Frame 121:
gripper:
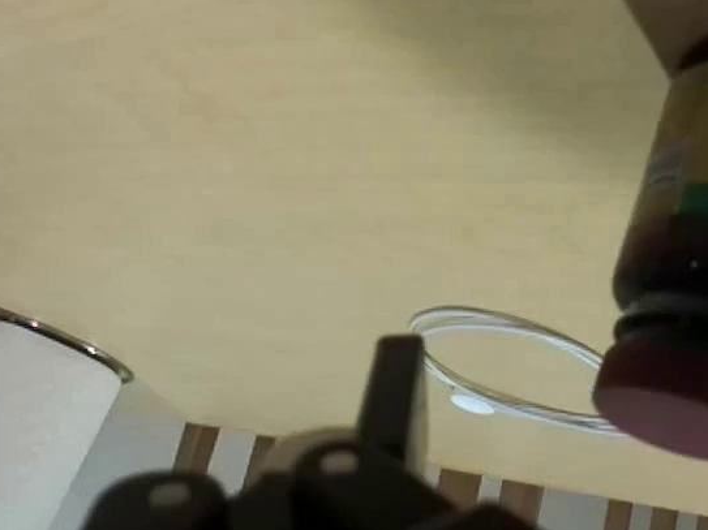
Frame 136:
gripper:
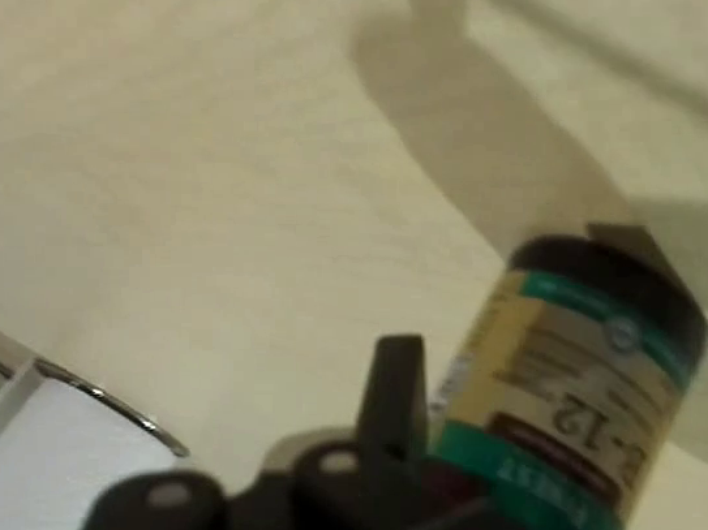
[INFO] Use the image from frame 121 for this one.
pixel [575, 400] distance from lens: 20.8 in.
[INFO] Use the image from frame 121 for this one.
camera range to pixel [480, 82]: 11.5 in.
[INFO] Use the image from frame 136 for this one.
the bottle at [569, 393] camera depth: 6.6 in.
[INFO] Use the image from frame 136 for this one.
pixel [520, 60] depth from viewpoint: 6.3 in.
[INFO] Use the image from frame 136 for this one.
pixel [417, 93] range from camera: 7.4 in.
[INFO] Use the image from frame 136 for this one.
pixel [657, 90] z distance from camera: 5.8 in.
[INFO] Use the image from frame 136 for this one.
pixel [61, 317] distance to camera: 23.9 in.
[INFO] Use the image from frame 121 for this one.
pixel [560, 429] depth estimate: 23.3 in.
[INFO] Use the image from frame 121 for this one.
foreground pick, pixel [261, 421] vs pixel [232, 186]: Pixel [232, 186].
